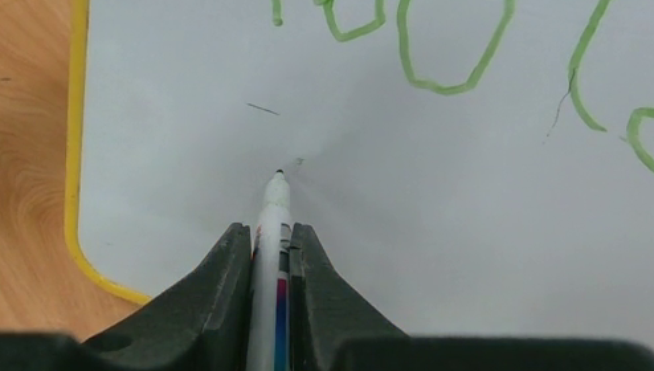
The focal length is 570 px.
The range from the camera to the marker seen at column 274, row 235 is 0.14 m.
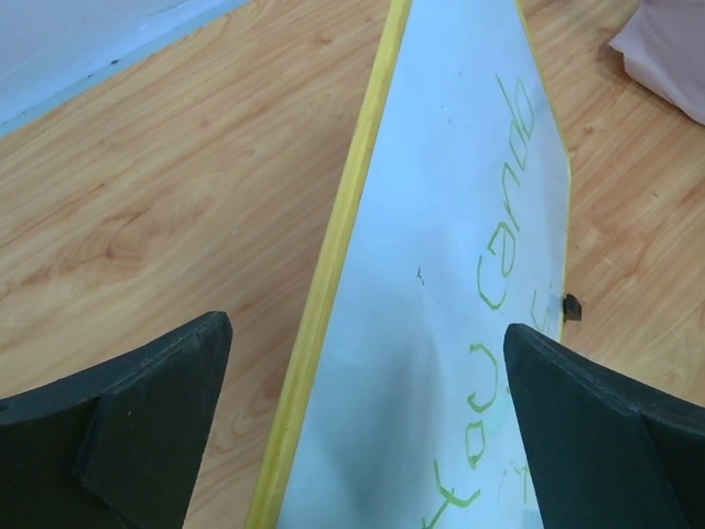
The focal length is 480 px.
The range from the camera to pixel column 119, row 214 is 0.40 m.
